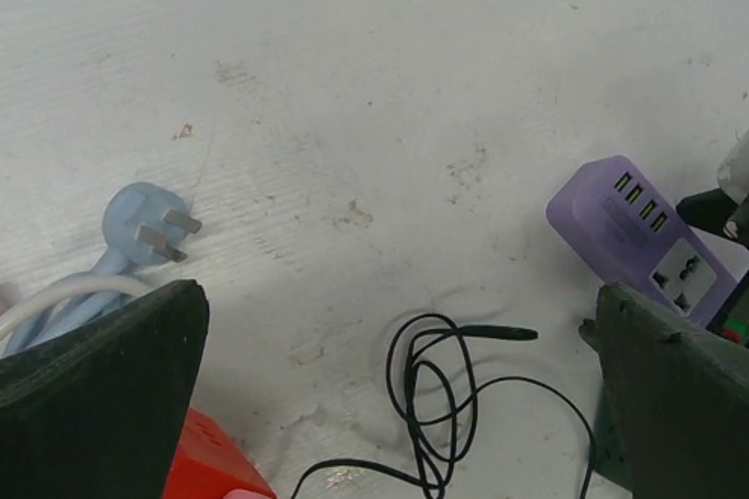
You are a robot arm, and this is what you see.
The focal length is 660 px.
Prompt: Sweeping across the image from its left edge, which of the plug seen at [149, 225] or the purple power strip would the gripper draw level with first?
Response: The plug.

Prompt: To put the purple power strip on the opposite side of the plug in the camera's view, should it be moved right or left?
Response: Left.

